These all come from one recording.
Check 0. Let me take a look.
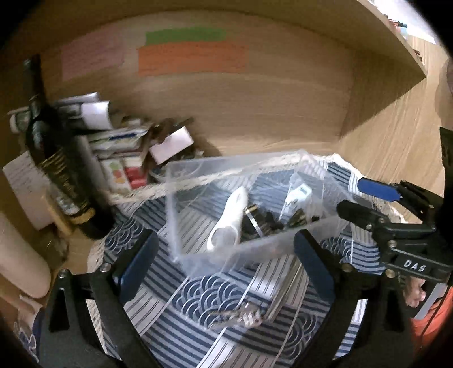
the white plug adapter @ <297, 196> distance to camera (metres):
0.28
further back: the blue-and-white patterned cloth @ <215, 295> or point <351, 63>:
point <351, 63>
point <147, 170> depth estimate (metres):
0.28
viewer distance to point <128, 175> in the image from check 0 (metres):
0.25
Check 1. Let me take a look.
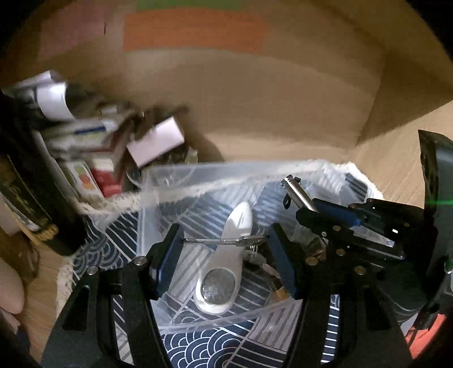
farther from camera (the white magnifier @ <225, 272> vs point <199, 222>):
point <199, 222>
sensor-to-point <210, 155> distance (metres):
0.32
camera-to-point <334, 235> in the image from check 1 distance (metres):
0.11
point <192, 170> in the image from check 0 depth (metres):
0.28
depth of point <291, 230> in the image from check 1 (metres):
0.23
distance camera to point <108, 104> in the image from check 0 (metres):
0.17
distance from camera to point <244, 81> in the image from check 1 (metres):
0.23
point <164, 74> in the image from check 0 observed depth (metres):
0.26
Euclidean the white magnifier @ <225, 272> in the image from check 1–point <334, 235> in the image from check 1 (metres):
0.10
